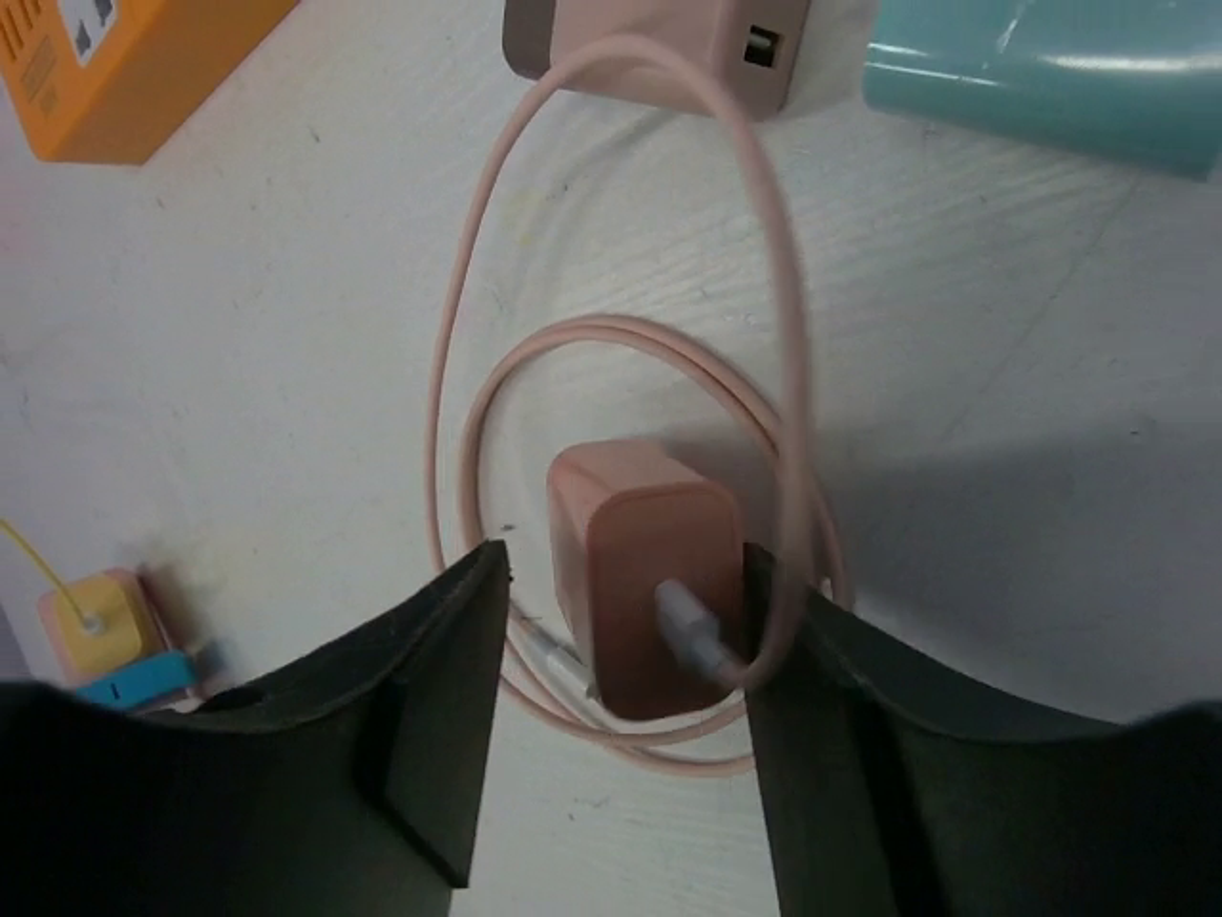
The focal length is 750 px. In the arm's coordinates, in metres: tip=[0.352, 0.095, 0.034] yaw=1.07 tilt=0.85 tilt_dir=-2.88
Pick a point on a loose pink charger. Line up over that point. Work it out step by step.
Loose pink charger: at (623, 526)
Spot straight below the gripper: (619, 560)
Error right in the picture ≈ 0.019 m
Error up in the picture ≈ 0.019 m
Picture right, in the arm's axes = (cos(yaw), sin(yaw)) = (cos(1.07), sin(1.07)) = (0.480, 0.877)
Picture up, in the arm's axes = (-sin(yaw), cos(yaw)) = (-0.877, 0.480)
Move = error right · picture right + error up · picture up = 0.019 · (0.480, 0.877) + 0.019 · (-0.877, 0.480) = (-0.008, 0.026) m
Target = tip + move = (0.352, 0.095) + (-0.008, 0.026) = (0.344, 0.121) m
Distance to move = √((-0.008)² + 0.026²) = 0.027 m
Lined up before moving (within 0.02 m)? 0.027 ≥ 0.02, so no
